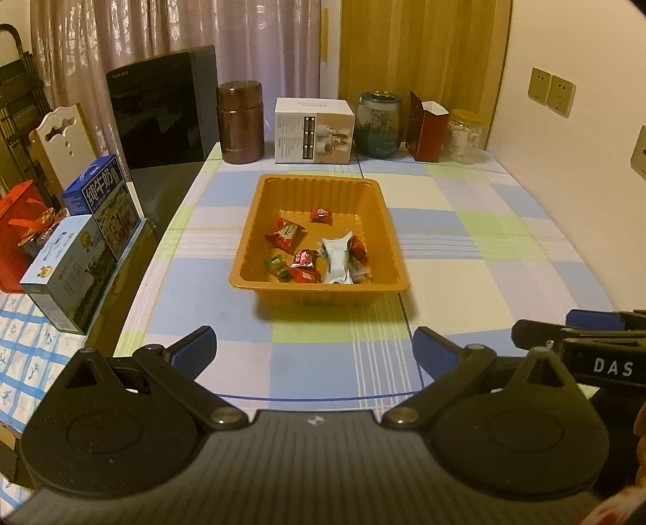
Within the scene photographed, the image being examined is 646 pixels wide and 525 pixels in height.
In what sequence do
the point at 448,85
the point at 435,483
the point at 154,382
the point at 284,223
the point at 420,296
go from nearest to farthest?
the point at 435,483 → the point at 154,382 → the point at 420,296 → the point at 284,223 → the point at 448,85

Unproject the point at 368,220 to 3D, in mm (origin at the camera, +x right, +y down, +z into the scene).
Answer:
(91, -61, 511)

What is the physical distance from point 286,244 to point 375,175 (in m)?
0.32

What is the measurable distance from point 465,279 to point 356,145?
468 millimetres

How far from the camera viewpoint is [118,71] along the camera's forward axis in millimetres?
653

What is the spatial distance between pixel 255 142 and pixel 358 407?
0.61 metres

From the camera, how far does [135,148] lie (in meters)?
0.85

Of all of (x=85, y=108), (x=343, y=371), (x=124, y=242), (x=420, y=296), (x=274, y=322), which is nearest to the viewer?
(x=343, y=371)

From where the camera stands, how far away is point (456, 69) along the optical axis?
2.186ft

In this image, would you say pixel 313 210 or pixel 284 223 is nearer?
pixel 284 223

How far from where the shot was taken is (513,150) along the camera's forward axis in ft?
2.29

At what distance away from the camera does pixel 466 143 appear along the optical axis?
2.306ft

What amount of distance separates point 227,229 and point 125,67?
2.281ft

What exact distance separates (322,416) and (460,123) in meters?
0.83

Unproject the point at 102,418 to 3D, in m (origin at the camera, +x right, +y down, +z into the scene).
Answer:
(-0.049, 0.037, 0.049)

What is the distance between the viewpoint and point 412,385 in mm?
311

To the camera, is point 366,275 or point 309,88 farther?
point 309,88

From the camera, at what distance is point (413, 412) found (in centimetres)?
6.1

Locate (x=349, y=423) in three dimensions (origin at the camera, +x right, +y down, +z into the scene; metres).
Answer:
(0.007, 0.036, 0.058)

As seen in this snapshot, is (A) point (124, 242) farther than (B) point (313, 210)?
Yes

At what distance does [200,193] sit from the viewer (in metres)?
0.60

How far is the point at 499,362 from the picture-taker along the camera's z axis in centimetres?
8.1

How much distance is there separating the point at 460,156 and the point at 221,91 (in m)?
0.64
